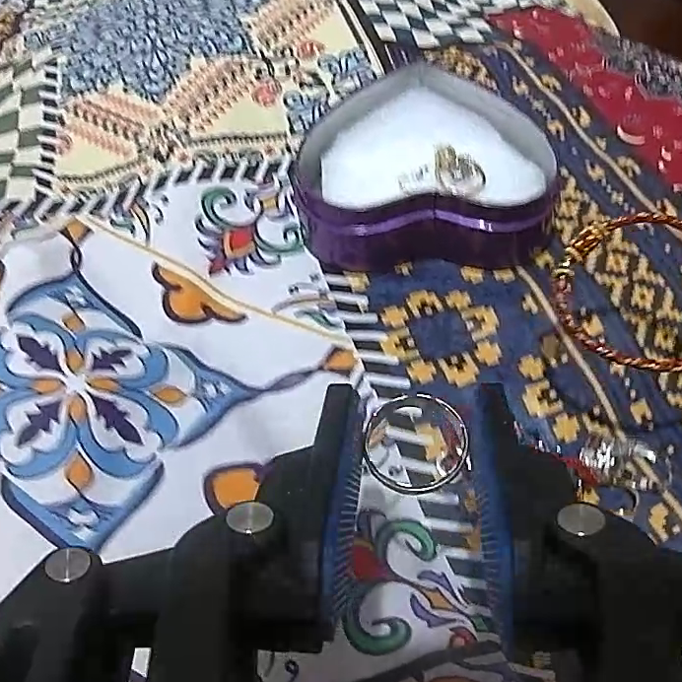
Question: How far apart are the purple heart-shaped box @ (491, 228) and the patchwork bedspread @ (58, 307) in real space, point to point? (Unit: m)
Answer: 0.155m

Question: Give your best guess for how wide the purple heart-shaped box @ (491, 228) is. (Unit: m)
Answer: 0.101m

